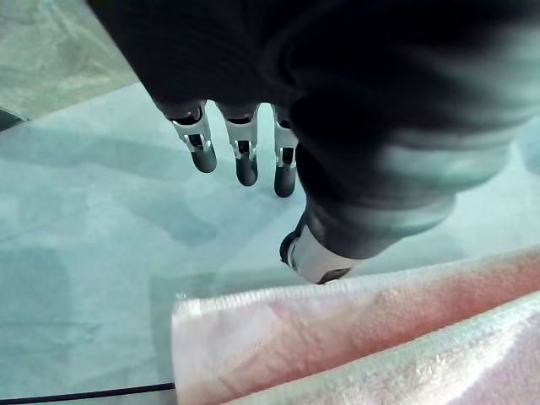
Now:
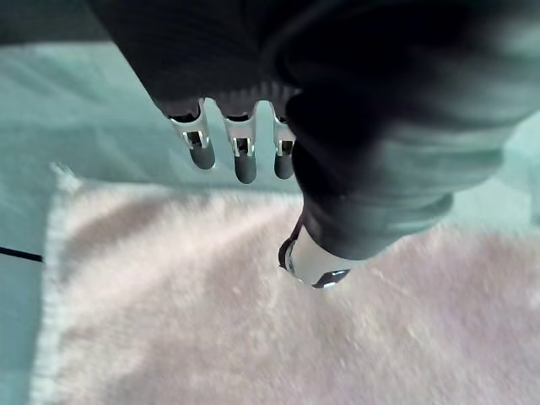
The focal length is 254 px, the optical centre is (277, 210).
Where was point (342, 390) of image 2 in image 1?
out of view
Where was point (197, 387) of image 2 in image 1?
out of view
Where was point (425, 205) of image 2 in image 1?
on the gripper
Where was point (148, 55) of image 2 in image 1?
on the gripper
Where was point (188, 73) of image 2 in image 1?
on the gripper
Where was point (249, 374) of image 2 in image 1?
out of view
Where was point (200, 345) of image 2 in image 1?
out of view
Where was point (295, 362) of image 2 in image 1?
out of view
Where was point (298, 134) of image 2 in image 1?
on the gripper
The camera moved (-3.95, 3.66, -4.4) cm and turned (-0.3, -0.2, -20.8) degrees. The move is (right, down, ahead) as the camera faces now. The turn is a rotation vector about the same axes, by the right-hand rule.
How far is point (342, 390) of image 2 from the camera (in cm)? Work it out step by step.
In image 1: out of view, so can't triangulate
Estimated depth: about 17.7 cm
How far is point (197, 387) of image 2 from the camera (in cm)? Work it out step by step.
In image 1: out of view, so can't triangulate
Estimated depth: about 18.4 cm
